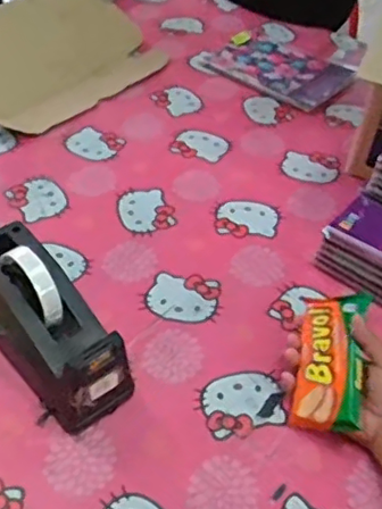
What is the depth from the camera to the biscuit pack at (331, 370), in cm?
63.8
